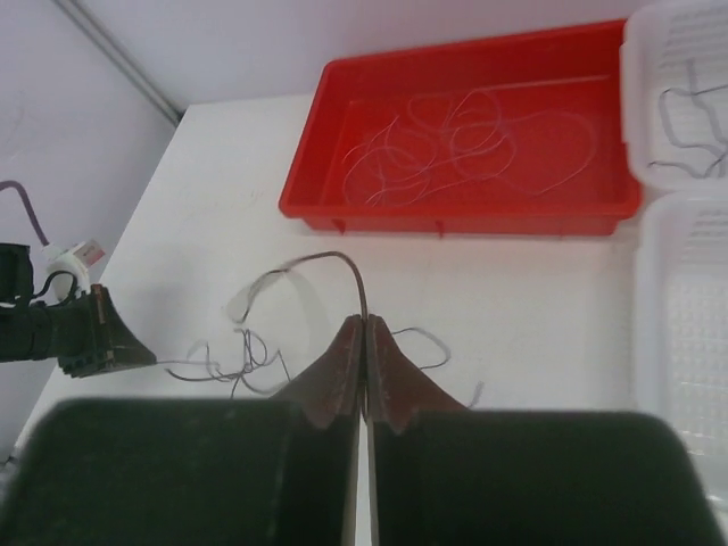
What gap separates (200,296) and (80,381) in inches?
9.31

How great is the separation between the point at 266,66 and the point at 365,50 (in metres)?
0.20

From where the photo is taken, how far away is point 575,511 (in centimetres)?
2.8

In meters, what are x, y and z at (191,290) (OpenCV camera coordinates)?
(-0.276, 0.029, 0.704)

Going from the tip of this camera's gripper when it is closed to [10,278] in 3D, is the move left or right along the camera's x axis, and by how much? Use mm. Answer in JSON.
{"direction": "left", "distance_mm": 344}

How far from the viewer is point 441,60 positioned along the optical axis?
0.66 metres

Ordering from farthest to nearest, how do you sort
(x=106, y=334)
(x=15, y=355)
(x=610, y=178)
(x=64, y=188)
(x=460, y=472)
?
(x=64, y=188)
(x=610, y=178)
(x=106, y=334)
(x=15, y=355)
(x=460, y=472)

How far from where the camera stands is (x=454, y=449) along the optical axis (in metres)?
0.03

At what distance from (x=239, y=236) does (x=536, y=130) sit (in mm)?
480

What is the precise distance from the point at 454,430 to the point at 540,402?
1.632 ft

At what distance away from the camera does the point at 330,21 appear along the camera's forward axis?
678mm

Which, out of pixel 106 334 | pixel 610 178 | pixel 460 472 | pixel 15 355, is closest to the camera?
pixel 460 472

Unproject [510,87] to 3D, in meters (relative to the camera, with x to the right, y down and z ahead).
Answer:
(0.221, -0.280, 0.669)

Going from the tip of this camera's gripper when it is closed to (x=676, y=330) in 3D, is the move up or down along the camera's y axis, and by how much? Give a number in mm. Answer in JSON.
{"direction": "down", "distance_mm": 43}

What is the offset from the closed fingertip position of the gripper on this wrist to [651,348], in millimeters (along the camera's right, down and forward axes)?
(243, 47, 218)

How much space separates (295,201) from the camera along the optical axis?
2.065 ft

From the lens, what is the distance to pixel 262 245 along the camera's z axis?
0.70m

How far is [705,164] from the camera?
0.52 m

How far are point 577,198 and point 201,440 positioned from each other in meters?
0.60

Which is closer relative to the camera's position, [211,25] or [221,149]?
[211,25]

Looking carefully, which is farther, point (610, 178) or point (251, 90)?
point (251, 90)

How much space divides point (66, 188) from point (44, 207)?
0.05 metres

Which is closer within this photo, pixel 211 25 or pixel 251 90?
pixel 211 25

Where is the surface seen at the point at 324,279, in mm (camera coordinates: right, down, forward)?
(-57, 10, 633)

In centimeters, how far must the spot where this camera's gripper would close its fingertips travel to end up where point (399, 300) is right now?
43.5

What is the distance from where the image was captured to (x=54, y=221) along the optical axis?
0.78 m

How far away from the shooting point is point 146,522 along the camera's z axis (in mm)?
28
